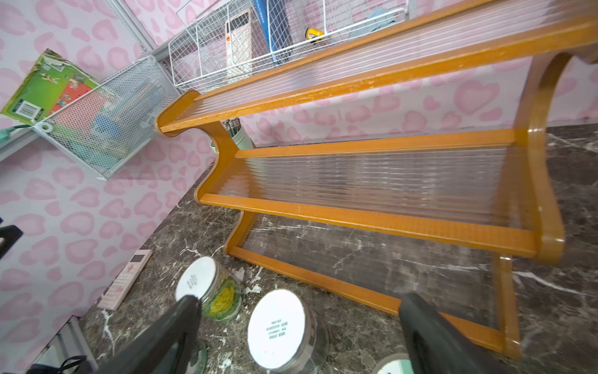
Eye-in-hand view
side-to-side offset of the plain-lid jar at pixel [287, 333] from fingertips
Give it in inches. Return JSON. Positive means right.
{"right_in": -0.5}
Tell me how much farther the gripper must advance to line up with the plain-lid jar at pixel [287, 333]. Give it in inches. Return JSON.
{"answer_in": 3.8}
